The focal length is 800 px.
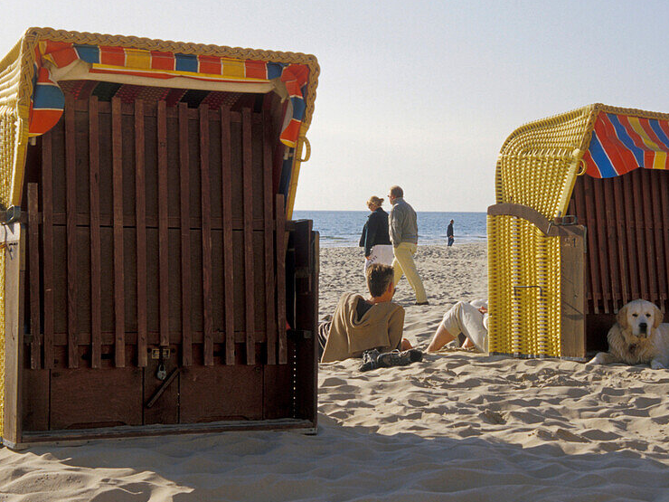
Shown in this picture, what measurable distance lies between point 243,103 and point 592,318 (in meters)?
4.97

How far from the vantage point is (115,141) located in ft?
15.1

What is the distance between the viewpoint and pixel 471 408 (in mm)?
5729

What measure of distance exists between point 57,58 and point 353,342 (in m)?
4.34

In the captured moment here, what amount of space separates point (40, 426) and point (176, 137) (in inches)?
70.9

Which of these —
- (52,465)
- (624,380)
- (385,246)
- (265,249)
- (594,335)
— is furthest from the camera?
(385,246)

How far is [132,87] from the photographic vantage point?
4.85 meters

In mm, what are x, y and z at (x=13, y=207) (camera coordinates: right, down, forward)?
(-1697, -229, 4345)

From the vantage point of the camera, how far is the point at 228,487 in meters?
3.68

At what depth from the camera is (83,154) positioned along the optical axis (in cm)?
460

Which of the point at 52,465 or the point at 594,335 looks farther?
the point at 594,335

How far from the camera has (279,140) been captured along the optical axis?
15.6 feet

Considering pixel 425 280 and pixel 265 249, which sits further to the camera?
pixel 425 280

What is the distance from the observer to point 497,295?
8394mm

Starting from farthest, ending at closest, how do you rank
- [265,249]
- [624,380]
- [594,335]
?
[594,335] > [624,380] > [265,249]

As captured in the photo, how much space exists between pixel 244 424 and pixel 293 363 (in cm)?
49

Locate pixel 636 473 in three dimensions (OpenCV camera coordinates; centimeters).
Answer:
(143, 105, 370)

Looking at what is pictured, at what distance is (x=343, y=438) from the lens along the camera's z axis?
4721mm

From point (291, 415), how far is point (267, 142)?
1692mm

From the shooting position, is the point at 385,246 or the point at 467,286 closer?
the point at 385,246

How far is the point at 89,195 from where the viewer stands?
15.0 feet

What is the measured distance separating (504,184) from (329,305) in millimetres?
5553

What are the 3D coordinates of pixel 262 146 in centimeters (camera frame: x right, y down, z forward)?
(-44, -64, 493)
